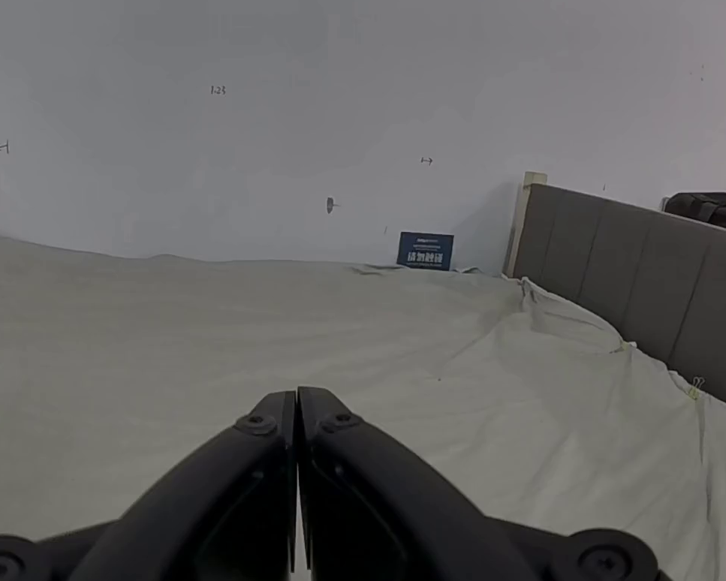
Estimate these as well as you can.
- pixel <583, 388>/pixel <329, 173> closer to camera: Pixel <583, 388>.
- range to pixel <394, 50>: 1.063 m.
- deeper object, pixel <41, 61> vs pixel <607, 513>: Pixel <41, 61>.
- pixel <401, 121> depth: 1.141 m.
